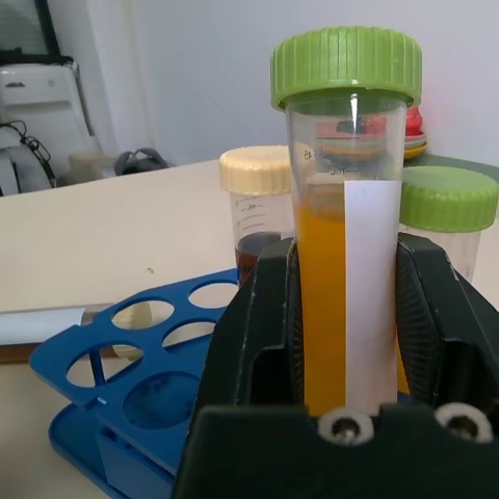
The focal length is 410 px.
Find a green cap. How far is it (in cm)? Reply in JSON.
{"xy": [345, 56], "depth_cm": 7.5}
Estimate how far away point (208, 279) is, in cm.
20.0
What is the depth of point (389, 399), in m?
0.09
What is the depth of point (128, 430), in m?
0.12
